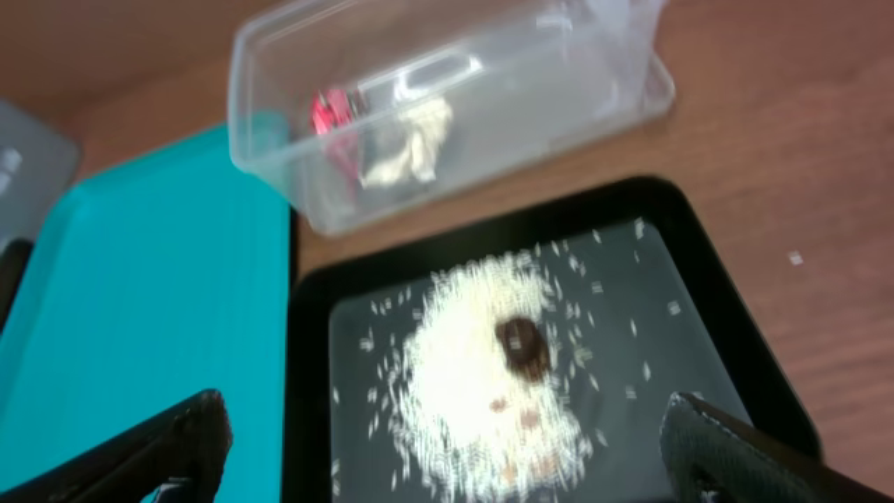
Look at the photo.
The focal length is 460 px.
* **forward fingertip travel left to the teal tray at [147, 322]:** 26 cm
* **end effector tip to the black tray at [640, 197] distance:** 25 cm
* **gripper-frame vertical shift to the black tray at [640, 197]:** down 2 cm
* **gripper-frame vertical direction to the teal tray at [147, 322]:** down
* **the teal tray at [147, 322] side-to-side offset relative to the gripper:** left 26 cm
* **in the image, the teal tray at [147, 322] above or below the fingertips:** above
